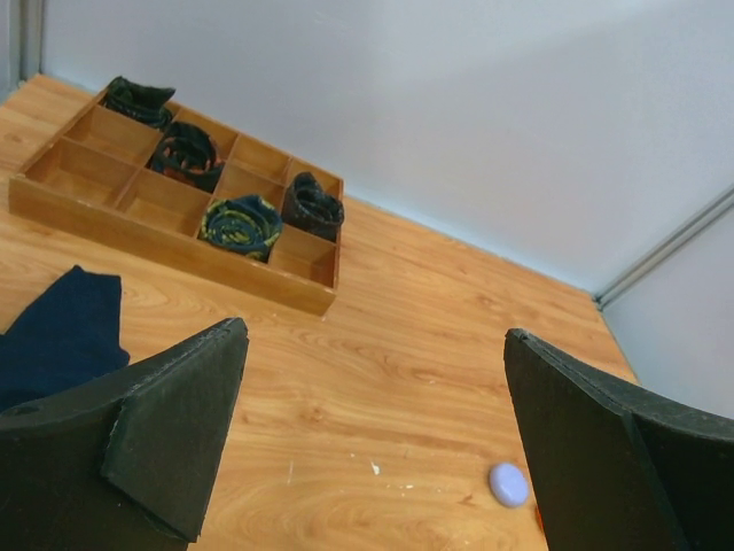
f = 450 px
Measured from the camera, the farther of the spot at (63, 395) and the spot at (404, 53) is the spot at (404, 53).
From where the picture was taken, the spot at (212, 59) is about 25.3 inches away.
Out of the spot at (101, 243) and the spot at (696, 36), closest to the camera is the spot at (101, 243).
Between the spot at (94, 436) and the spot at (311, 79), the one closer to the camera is the spot at (94, 436).
